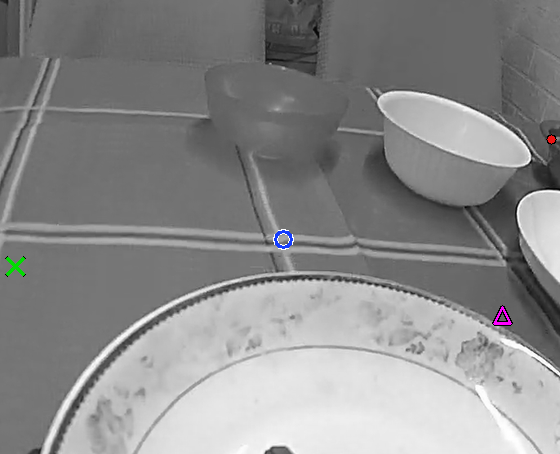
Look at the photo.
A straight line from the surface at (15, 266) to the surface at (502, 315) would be 25.2 cm long.
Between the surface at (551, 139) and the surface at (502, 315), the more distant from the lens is the surface at (551, 139).
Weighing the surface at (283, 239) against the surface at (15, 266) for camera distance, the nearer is the surface at (15, 266).
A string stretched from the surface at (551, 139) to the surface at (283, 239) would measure 27.5 cm.
